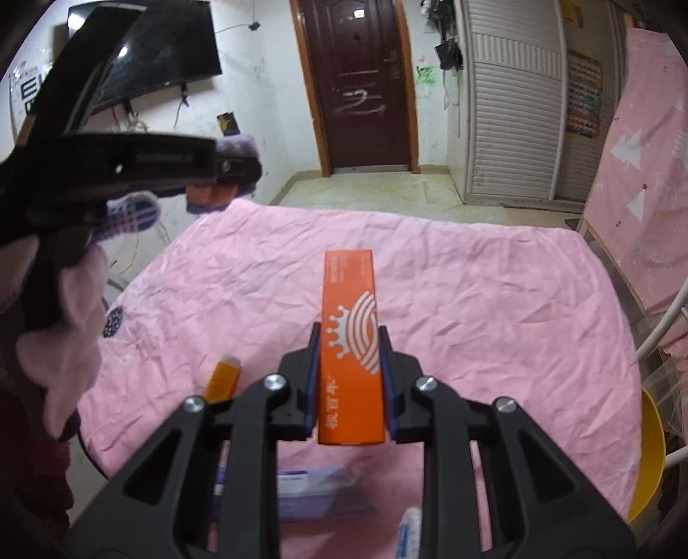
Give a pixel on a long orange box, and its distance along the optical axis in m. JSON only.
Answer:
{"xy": [350, 344], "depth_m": 0.102}

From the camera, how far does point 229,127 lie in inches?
54.67

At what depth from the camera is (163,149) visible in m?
0.072

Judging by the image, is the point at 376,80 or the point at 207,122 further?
the point at 376,80

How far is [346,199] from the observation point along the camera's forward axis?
6.576 feet

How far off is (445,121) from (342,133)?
36.19 inches

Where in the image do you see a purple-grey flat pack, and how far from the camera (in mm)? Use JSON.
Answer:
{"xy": [318, 494], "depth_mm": 97}

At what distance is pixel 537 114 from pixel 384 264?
1.825m

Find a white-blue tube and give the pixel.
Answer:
(408, 533)

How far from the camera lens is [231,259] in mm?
292

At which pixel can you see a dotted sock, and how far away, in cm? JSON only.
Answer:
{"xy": [133, 215], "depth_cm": 10.8}

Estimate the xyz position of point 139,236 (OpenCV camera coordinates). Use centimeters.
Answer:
(-86.3, -14.5, 83.6)

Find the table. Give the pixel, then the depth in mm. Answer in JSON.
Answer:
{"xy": [494, 301], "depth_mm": 198}

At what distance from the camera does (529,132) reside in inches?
50.02

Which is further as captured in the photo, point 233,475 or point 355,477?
point 355,477

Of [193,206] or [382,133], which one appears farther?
[382,133]

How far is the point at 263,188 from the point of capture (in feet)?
6.212

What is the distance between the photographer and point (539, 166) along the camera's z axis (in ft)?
4.607

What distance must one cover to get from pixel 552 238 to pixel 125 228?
381mm

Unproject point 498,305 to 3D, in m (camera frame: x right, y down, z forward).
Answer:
(0.124, 0.028, 0.193)

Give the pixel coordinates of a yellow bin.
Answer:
(649, 456)

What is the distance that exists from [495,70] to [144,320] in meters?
1.892

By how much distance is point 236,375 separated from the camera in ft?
0.578
